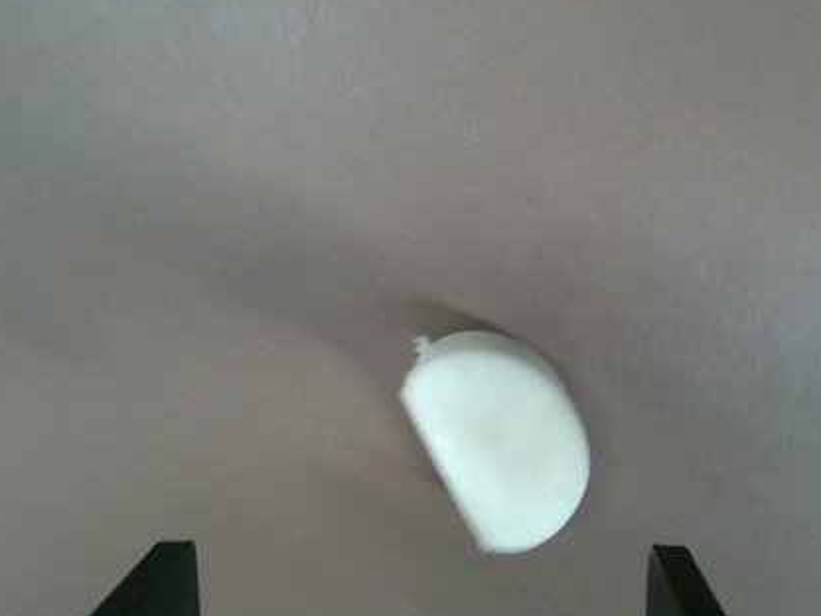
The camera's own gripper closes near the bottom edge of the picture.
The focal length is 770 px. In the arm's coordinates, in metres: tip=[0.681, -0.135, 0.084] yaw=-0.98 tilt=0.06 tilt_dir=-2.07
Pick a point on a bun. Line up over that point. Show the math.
Bun: at (498, 441)
Going straight down, the gripper lands at: (430, 452)
Error right in the image ≈ 0.021 m
Error up in the image ≈ 0.013 m
Image right, in the arm's axes = (cos(yaw), sin(yaw)) = (cos(-0.98), sin(-0.98)) = (0.557, -0.830)
Image up, in the arm's axes = (-sin(yaw), cos(yaw)) = (0.830, 0.557)
Move = error right × image right + error up × image up = 0.021 × (0.557, -0.830) + 0.013 × (0.830, 0.557) = (0.022, -0.010) m
New position = tip + move = (0.681, -0.135) + (0.022, -0.010) = (0.703, -0.145) m
Distance to move = √(0.022² + (-0.010)²) = 0.024 m
Lined up to begin with (within 0.02 m)? 0.024 ≥ 0.02, so no
